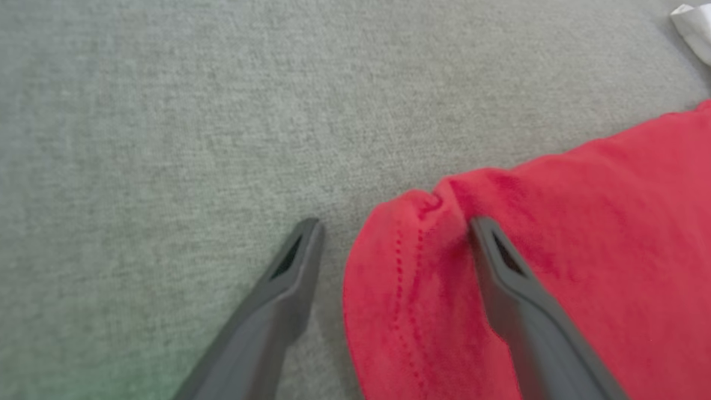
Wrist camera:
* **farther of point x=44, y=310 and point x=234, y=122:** Point x=234, y=122.
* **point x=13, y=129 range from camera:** 9 cm.
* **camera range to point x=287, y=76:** 11 cm.
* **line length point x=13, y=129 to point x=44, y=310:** 4 cm.
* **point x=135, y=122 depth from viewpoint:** 9 cm.
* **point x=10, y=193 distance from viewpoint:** 8 cm.
